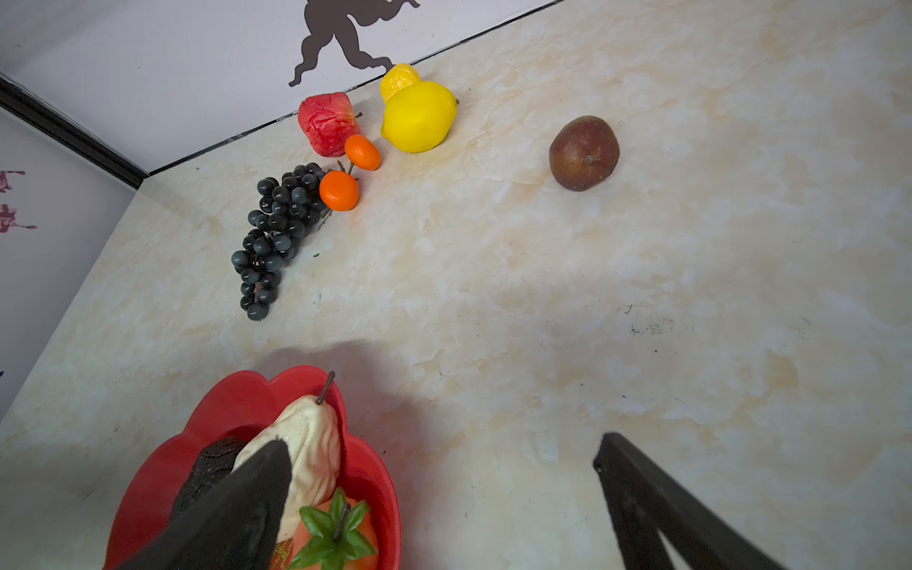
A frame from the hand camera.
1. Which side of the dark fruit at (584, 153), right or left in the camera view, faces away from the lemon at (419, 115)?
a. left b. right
b
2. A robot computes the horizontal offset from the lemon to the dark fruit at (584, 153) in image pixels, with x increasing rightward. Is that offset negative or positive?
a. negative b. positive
b
